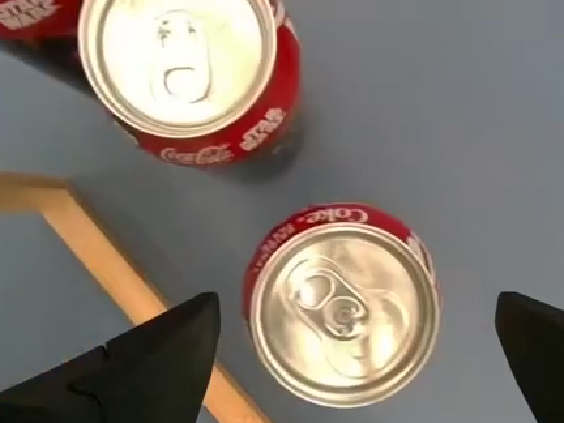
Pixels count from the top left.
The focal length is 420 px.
the red cola can near (26, 25) lateral position vs fingertips (m) = 0.103 left
wrist-cam vertical offset from the gripper's centerline to the red cola can near (26, 25) (m) = 0.074 up
